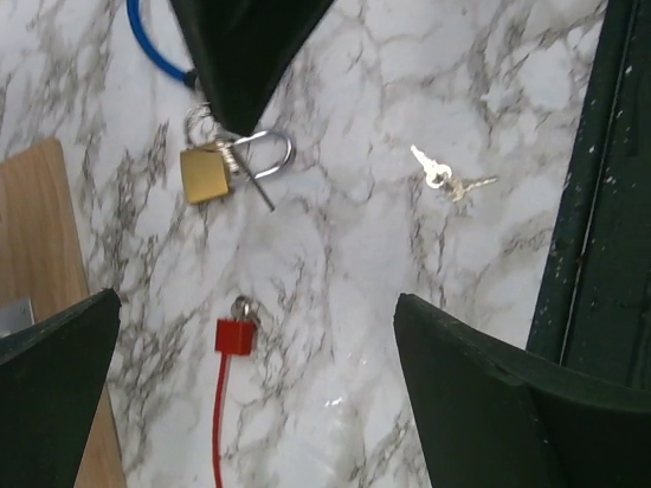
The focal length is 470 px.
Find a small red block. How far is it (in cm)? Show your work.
Pixel: (233, 340)
Opposite edges: (215, 335), (252, 339)
Size in pixels = √((252 - 215)² + (339 - 335)²) = 37 px
True size ≈ 3.4 cm
Distance from the camera = focal length · true size / size in pixels = 470 · 3.4 / 37 = 43.2 cm
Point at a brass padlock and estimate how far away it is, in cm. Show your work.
Pixel: (205, 172)
Opposite edges: (197, 147), (211, 198)
Size in pixels = √((211 - 197)² + (198 - 147)²) = 53 px
True size ≈ 5.5 cm
Distance from the camera = focal length · true size / size in pixels = 470 · 5.5 / 53 = 48.8 cm
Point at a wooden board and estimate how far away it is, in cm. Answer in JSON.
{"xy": [0, 236], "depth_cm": 53.3}
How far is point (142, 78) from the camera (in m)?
0.51
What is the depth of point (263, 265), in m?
0.44
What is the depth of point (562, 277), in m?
0.36
